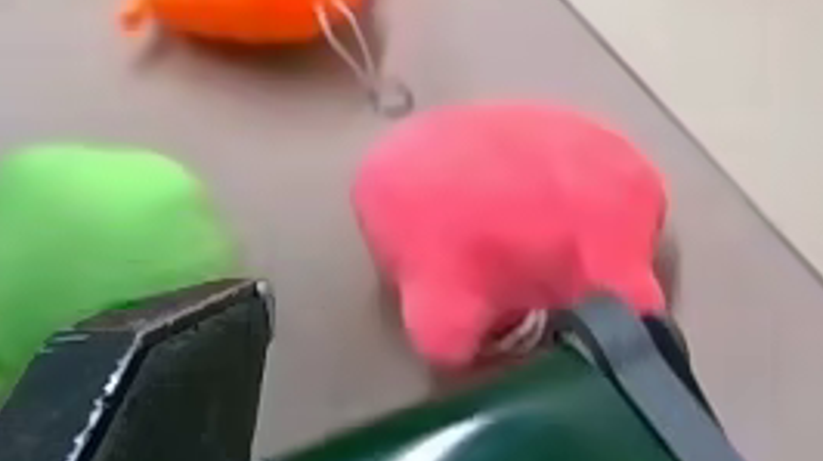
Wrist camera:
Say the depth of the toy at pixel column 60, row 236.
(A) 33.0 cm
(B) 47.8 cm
A

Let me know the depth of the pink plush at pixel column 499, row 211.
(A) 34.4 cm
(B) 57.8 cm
A

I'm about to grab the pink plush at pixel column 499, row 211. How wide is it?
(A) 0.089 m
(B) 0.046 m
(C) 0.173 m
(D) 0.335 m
A

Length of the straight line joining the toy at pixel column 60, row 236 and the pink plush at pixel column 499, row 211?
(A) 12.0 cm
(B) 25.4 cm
A

